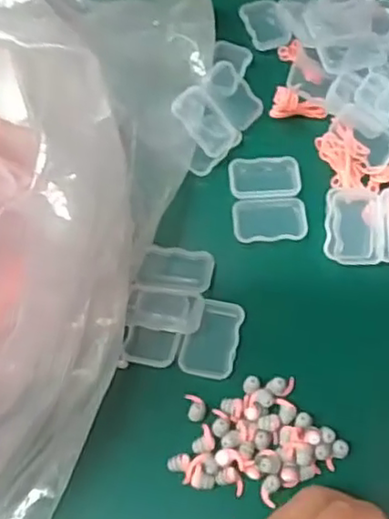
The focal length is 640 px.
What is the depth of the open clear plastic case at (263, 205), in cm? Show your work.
Edge pixels: (267, 157), (267, 242)
Actual size ~ 6.8 cm
Size in pixels = 242 - 157 = 85 px
Depth = focal length * actual size / size in pixels = 640 * 6.8 / 85 = 51.2 cm
